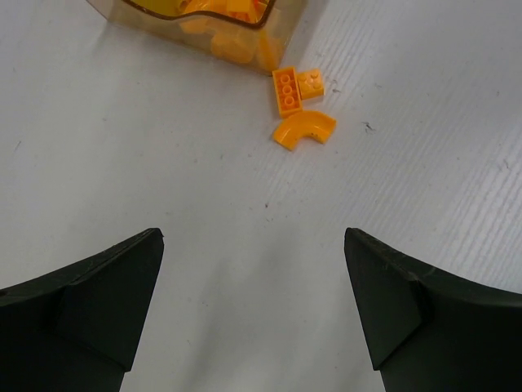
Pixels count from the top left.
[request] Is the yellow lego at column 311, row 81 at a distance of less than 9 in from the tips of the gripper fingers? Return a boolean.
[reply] true
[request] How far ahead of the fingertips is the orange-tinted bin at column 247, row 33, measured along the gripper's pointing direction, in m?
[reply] 0.102
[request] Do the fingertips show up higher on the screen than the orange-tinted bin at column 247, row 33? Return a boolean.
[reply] false
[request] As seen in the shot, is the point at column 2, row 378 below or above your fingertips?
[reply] below
